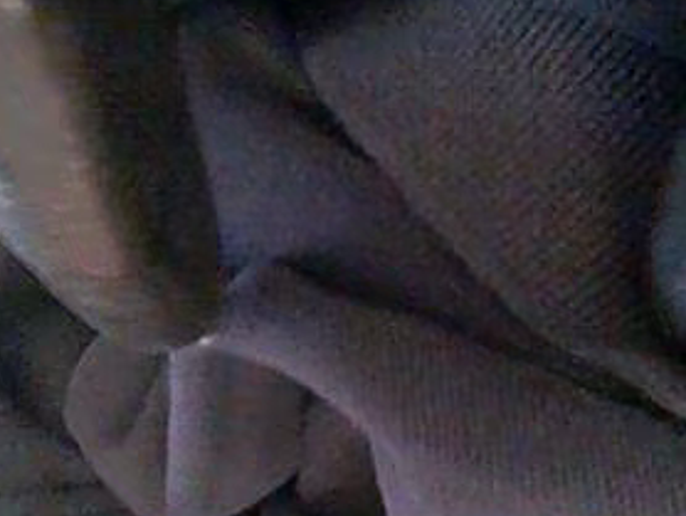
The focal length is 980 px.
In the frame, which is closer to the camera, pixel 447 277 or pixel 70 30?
pixel 70 30

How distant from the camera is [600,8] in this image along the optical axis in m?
0.090

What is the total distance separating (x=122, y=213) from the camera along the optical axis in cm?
8.2

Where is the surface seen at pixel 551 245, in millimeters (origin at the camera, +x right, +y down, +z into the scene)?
(20, -1, 93)

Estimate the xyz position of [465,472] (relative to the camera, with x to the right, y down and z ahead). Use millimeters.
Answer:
(12, 21, 93)

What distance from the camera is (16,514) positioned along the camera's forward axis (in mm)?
143

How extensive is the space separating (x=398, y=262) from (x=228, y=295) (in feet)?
0.065

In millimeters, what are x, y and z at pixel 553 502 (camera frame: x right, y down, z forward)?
(20, 23, 90)

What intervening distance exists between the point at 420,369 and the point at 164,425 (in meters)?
0.049

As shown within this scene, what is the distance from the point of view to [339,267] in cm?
10.7

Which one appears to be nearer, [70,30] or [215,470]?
[70,30]

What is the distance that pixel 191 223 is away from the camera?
95 millimetres

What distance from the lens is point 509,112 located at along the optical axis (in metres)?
0.095

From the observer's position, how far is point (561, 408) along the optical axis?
0.307ft

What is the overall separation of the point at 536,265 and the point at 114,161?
0.041 meters

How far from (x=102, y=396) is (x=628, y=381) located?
3.03 inches

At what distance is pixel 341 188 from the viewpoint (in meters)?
0.108

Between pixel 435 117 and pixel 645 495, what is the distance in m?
0.042

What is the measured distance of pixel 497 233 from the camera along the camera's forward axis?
96 millimetres

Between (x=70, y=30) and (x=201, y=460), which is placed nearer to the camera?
(x=70, y=30)

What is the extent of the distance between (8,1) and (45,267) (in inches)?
1.16
